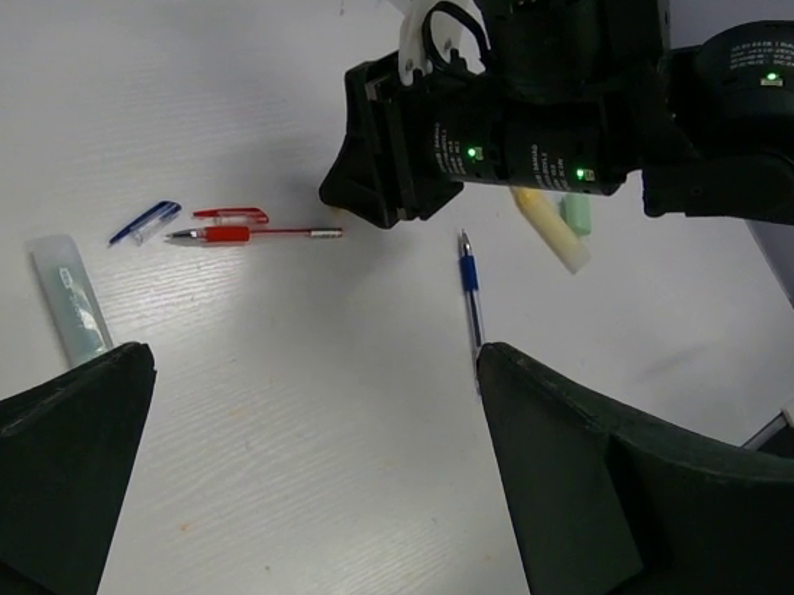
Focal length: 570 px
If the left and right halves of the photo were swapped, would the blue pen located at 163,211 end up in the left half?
no
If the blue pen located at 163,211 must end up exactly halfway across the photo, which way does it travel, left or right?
right
